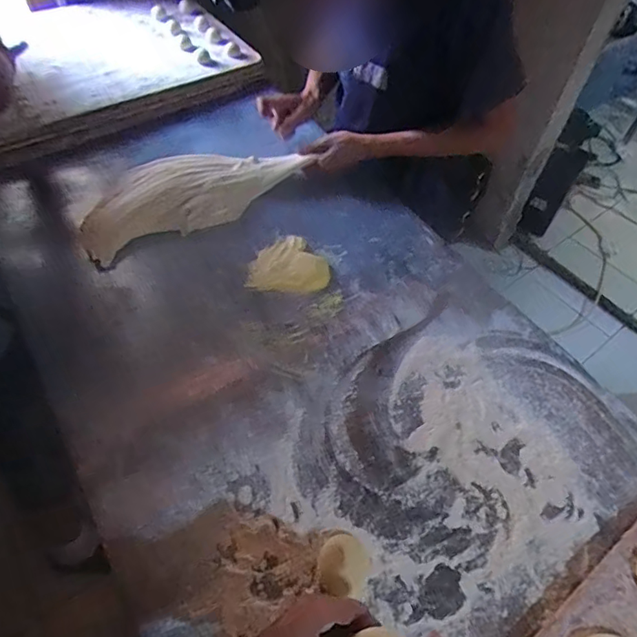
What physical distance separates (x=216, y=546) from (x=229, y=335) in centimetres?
28.1

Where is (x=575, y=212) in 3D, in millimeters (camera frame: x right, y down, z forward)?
(1156, -474, 2221)

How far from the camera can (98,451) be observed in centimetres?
60.8

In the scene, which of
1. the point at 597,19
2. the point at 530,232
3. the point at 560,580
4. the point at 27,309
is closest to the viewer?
the point at 560,580

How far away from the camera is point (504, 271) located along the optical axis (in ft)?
6.461

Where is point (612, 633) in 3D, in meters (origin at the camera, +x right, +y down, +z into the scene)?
(0.293, 0.314, 0.493)

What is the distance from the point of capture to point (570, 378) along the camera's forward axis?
68.7cm

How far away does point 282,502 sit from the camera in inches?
22.56

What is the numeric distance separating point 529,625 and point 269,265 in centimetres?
56.5

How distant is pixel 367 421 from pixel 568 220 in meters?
1.914

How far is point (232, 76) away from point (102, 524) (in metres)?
1.003

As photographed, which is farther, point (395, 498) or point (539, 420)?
point (539, 420)

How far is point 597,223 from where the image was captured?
222.6 centimetres

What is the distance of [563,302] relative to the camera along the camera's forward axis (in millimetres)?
1922

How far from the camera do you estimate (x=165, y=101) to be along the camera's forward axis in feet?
3.653

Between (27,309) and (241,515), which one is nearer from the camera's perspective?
(241,515)

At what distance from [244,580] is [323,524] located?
0.102 metres

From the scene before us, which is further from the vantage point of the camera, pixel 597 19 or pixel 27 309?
pixel 597 19

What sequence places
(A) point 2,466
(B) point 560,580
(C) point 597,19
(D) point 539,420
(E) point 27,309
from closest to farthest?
(B) point 560,580 → (D) point 539,420 → (E) point 27,309 → (A) point 2,466 → (C) point 597,19

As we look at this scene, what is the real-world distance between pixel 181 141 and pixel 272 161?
25.9 cm

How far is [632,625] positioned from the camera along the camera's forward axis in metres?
0.497

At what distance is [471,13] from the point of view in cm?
69.8

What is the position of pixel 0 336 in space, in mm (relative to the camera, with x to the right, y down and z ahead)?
(-523, 29, 815)
